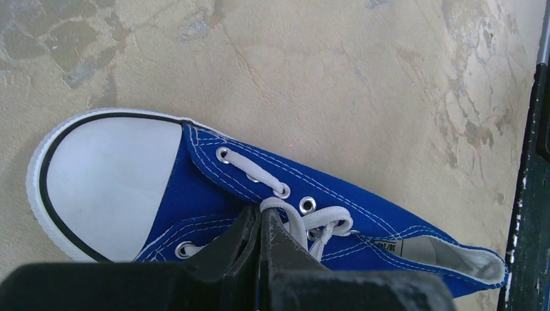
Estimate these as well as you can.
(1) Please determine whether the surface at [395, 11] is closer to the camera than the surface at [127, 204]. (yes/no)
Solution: no
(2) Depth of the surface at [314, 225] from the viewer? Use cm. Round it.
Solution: 15 cm
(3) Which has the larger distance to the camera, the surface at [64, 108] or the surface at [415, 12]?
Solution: the surface at [415, 12]
